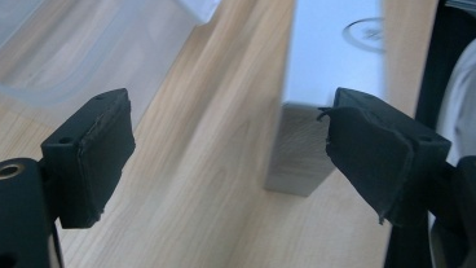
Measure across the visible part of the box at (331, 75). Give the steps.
Actual size ≈ 4.3 cm
Opposite edges: (287, 68), (384, 84)
Size in the image = √((384 − 287)² + (84 − 68)²) = 98 px
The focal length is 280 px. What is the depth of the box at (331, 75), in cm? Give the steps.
Distance from the camera = focal length × actual size ÷ size in the image = 280 × 4.3 ÷ 98 = 12.3 cm
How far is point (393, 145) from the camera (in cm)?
7.4
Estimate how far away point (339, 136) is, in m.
0.098
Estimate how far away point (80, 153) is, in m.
0.071
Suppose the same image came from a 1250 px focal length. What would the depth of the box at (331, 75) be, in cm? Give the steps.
Distance from the camera = focal length × actual size ÷ size in the image = 1250 × 4.3 ÷ 98 = 54.8 cm
